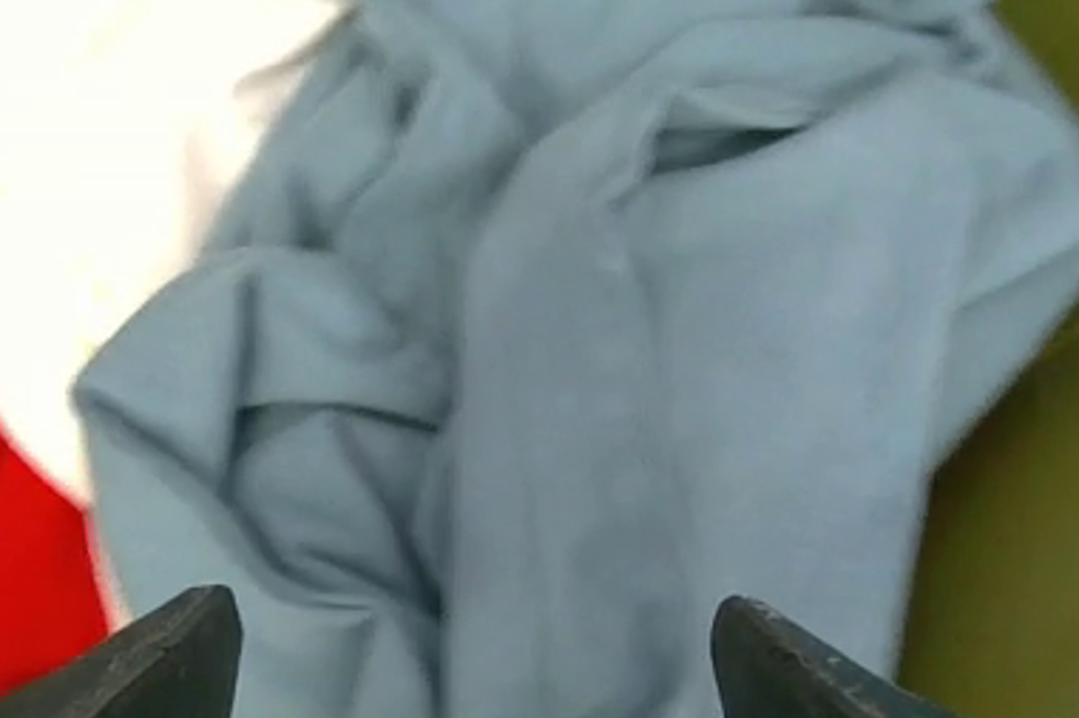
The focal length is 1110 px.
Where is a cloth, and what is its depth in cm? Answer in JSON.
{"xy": [594, 316], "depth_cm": 19.1}
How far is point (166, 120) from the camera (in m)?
0.211
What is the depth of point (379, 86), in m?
0.212
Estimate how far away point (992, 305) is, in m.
0.217
